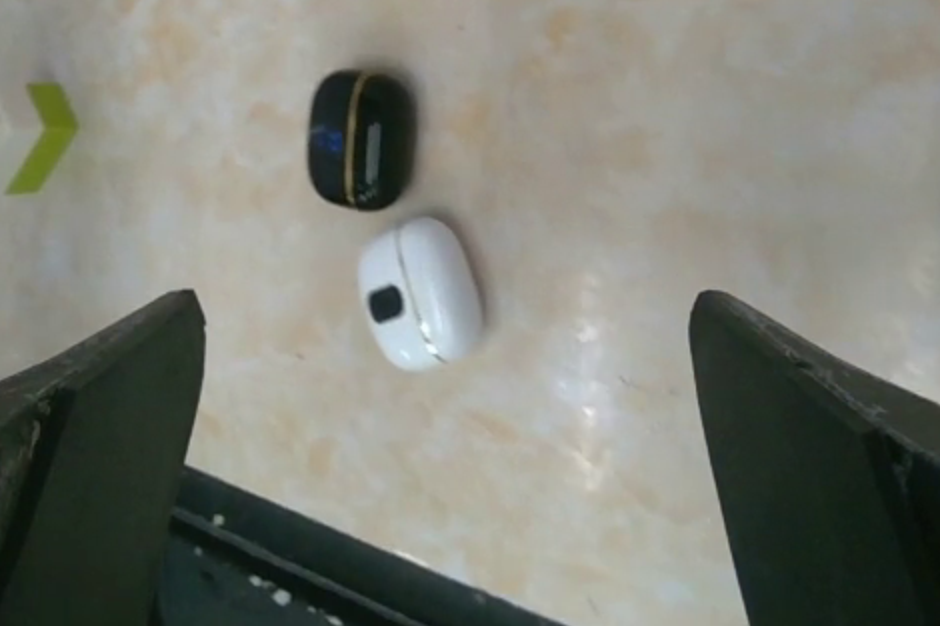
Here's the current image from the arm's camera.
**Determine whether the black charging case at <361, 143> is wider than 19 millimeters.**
yes

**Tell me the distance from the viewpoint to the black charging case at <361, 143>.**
Its depth is about 31.6 centimeters.

